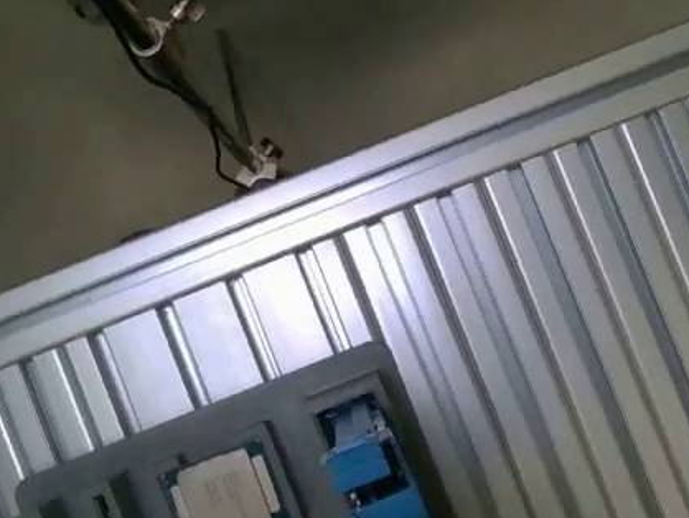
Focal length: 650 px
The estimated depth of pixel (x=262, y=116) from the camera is 4.0 feet.
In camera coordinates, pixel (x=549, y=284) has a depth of 1.1 feet.
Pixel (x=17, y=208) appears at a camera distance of 4.0 feet.
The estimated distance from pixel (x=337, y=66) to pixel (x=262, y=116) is 0.5 feet.
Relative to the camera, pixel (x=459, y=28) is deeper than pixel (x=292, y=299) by 2.9 feet.
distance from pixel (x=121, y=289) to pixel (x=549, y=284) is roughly 0.7 feet
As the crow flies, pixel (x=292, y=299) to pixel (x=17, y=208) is 3.5 feet.
